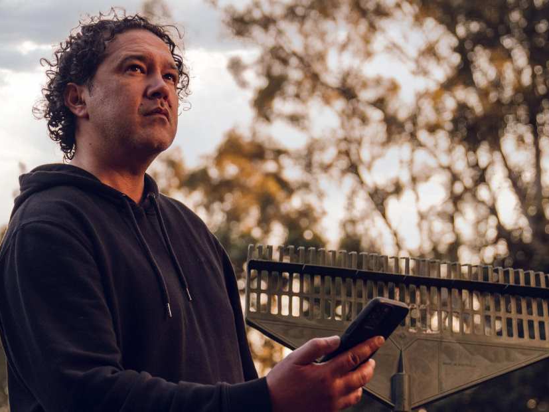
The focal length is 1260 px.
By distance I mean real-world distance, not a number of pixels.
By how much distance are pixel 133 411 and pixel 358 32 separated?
17.5 meters

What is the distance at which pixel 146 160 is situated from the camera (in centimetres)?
264

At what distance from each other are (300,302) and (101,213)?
77 centimetres

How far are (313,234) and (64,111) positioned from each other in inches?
659

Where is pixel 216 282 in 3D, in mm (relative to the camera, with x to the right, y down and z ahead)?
(-127, 166, 2758)

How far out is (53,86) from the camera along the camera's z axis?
2.88 meters

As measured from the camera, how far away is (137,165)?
2648mm

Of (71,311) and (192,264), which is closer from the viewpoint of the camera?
(71,311)

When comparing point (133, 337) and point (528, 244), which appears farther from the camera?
point (528, 244)

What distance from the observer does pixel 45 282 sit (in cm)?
225

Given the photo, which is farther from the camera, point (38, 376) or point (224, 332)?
point (224, 332)

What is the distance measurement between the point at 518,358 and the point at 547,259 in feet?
35.3

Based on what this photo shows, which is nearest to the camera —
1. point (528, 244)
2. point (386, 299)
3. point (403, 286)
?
point (386, 299)

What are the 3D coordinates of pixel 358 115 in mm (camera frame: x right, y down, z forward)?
(1262, -1379, 19456)

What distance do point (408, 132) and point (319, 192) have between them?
1.70m

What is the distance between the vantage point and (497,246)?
16.3 metres

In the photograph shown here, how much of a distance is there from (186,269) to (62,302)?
1.62 feet

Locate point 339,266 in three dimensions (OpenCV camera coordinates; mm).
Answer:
(167, 156, 3309)

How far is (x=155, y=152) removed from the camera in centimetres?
260

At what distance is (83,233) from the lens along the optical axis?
236 centimetres

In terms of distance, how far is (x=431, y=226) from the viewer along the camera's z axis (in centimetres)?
1829

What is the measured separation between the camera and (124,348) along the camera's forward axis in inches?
93.0

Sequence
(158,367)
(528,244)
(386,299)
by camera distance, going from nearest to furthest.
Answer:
1. (386,299)
2. (158,367)
3. (528,244)
